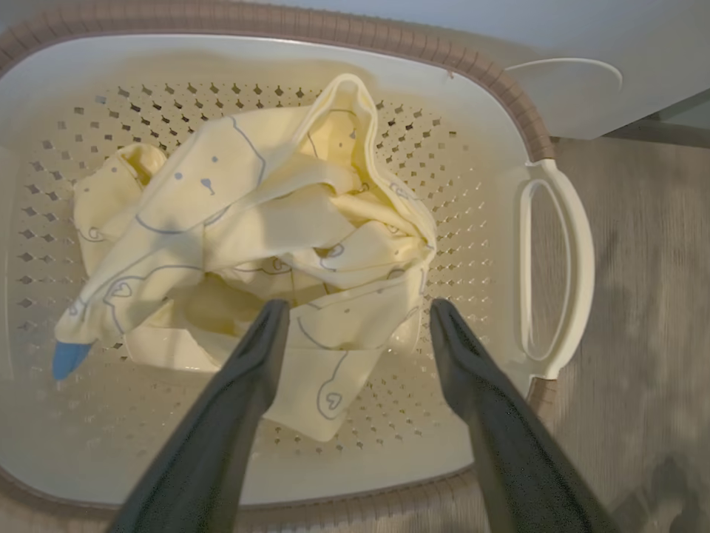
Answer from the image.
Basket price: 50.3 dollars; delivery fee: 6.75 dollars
> Quick one: depth of the white basket at pixel (245, 25), in m? Roughly is fine. Number only.
0.17
> As seen in the photo, which lies farther from the camera: pixel (200, 489) or pixel (32, 161)?
pixel (32, 161)
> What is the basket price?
50.3 dollars
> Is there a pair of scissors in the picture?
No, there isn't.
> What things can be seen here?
Laundry basket, patterned cloth, gripper fingers, floor
> Measure how far the white basket at pixel (245, 25) and pixel (7, 306) are from each other. (in m) Roughly is fine. Number only.
0.19
> Compared with pixel (7, 306), is pixel (707, 422) closer to the camera? (yes/no)
No
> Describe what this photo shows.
Two dark gripper fingers reach over a white plastic basket with a crumpled pale yellow cloth inside, set on a greyish-brown floor.
